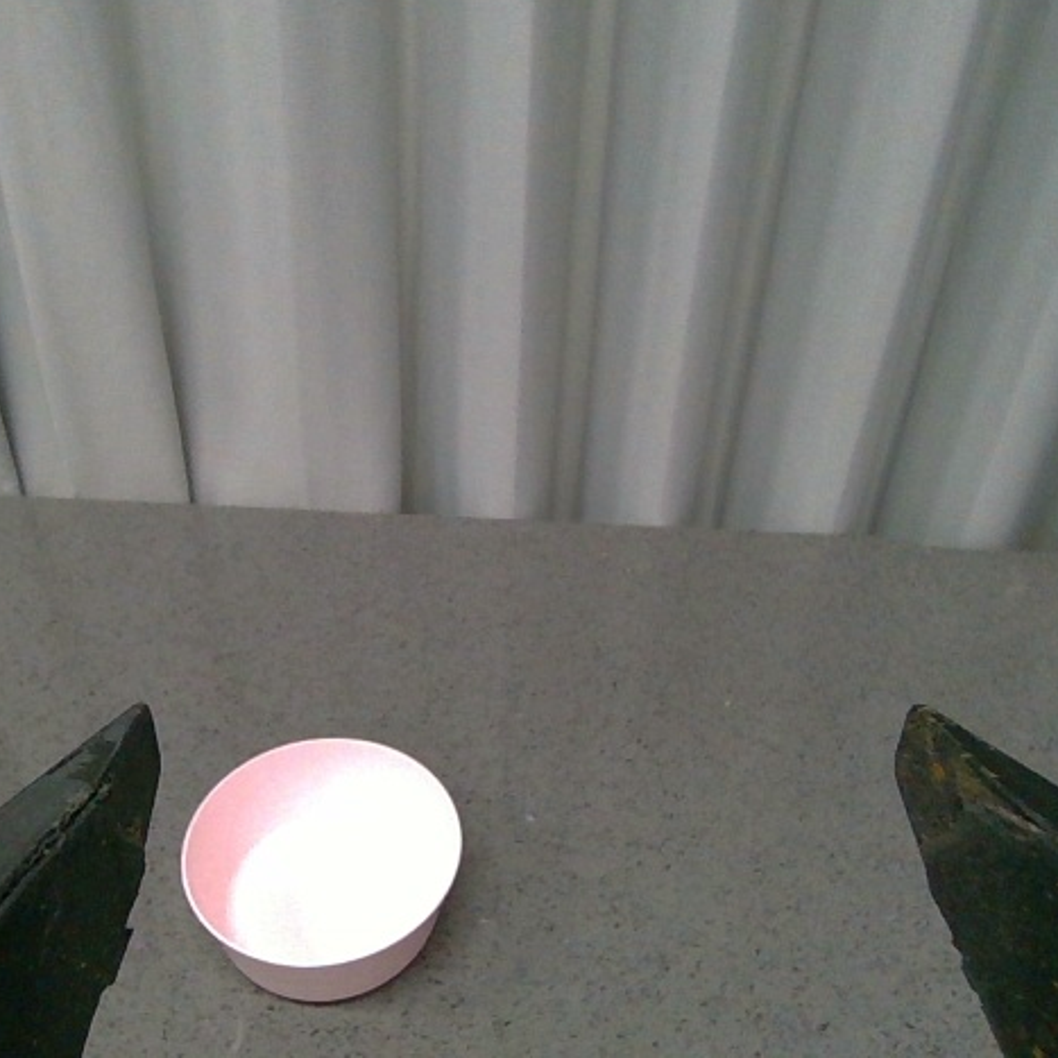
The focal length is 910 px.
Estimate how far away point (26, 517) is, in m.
0.725
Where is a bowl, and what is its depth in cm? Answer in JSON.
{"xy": [325, 866], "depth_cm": 44.1}
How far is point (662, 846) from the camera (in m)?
0.448
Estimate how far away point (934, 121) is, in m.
0.566
